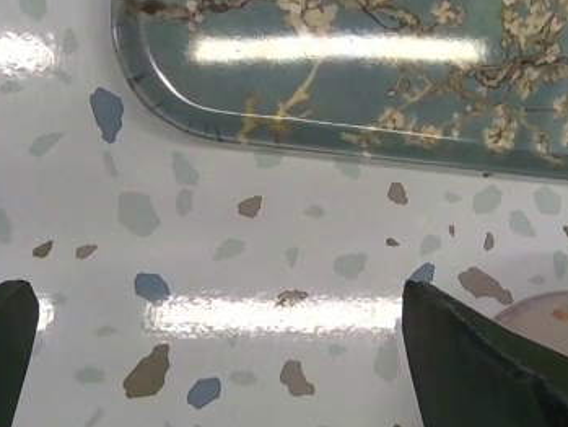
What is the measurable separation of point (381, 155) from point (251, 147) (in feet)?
0.18

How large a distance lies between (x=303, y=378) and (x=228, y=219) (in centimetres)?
7.9

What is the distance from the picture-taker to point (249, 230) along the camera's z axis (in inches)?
10.61

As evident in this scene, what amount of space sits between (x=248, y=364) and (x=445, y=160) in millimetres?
120

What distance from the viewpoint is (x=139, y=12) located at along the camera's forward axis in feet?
0.79

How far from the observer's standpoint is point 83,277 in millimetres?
254

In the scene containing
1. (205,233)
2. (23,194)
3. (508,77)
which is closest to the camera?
(23,194)

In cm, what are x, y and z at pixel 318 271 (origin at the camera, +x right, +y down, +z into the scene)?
(1.5, 2.5, 27.9)

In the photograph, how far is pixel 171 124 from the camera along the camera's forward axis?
23.7cm

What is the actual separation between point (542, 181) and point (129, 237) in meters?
0.19

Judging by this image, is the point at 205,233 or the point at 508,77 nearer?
the point at 205,233

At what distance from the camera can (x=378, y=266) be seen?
286mm

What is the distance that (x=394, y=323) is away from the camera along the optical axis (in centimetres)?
29.2

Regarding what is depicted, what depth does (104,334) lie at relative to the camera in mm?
259

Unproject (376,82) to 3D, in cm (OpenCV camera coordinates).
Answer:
(3.9, -5.6, 27.0)

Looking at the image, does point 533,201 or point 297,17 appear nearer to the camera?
point 297,17

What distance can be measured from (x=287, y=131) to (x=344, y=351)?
0.10 metres

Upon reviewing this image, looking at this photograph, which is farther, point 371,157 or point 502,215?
point 502,215

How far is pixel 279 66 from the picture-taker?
25.9 cm

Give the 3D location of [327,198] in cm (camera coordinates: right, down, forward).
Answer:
(1.9, -0.7, 27.6)

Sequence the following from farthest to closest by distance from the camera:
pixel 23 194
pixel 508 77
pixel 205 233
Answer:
1. pixel 508 77
2. pixel 205 233
3. pixel 23 194

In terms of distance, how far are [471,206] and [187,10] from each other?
153 millimetres

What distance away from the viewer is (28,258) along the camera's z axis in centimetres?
24.8
